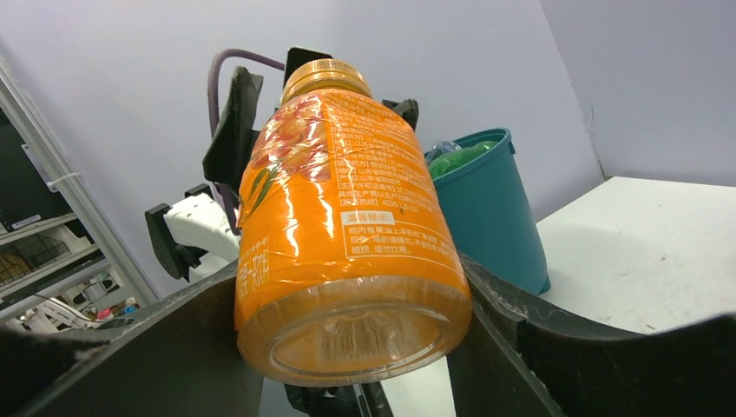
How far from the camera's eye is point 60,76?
2.174 ft

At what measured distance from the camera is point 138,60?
2.243 feet

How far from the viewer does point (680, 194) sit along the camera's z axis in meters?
0.70

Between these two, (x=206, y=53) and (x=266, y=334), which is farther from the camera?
(x=206, y=53)

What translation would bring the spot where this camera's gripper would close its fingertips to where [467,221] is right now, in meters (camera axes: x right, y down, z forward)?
(0.149, 0.001, 0.391)

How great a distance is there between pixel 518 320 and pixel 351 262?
0.119 ft

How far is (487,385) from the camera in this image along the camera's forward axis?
0.297ft

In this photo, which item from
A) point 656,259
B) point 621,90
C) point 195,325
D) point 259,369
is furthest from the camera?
point 621,90

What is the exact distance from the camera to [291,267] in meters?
0.08

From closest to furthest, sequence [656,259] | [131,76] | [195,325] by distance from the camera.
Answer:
[195,325]
[656,259]
[131,76]

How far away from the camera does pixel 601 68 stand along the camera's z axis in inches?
30.73

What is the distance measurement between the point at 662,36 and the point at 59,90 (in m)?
1.06

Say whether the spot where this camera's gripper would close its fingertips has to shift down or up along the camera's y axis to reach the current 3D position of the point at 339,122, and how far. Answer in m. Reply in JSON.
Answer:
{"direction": "up", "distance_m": 0.044}

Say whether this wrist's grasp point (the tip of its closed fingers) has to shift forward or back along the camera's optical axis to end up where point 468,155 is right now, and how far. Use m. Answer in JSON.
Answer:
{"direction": "forward", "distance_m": 0.403}

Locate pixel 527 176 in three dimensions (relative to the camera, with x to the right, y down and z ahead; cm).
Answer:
(38.4, -7.4, 89.1)

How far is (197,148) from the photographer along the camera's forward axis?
2.394 feet

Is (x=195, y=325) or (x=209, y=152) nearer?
(x=195, y=325)

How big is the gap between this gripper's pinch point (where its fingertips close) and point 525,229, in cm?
49.8

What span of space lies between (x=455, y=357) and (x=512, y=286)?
0.115 ft

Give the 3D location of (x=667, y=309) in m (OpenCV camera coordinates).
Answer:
(0.393, 0.132, 0.484)

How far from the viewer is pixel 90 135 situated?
0.69 metres

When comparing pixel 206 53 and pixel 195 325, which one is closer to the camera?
pixel 195 325

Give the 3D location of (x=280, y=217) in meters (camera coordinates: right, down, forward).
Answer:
(-0.021, 0.002, 0.095)

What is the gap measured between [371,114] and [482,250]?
1.557 feet

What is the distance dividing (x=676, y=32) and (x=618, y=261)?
39.2 cm

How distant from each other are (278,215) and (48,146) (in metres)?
0.79

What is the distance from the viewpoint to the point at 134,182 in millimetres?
716
